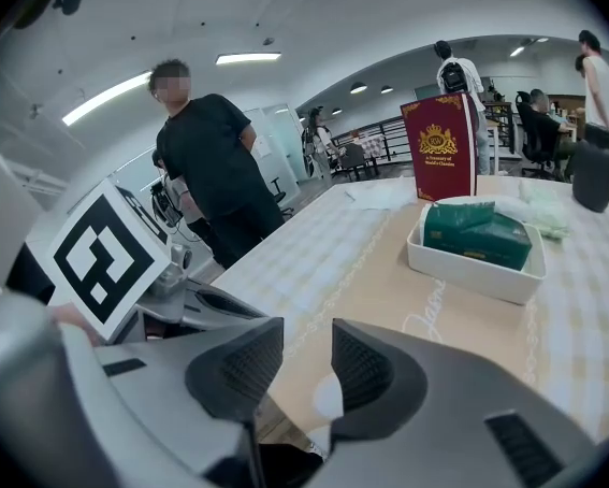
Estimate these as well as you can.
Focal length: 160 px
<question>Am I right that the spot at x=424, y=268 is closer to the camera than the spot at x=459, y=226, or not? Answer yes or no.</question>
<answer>no</answer>
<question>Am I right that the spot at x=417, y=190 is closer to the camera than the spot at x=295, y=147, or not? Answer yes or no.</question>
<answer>yes</answer>
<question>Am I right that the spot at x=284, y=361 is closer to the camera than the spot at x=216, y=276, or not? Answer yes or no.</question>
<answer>yes</answer>
